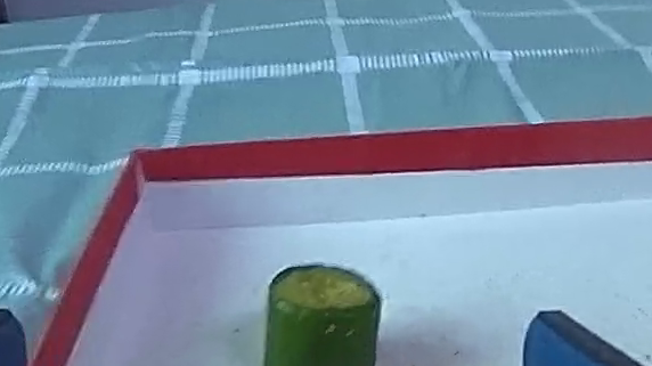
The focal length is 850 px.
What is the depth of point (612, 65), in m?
0.464
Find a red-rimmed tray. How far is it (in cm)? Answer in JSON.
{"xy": [415, 149], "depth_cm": 32.1}
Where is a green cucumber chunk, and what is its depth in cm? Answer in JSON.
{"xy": [320, 334], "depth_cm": 22.3}
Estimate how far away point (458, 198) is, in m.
0.320
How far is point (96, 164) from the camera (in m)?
0.387
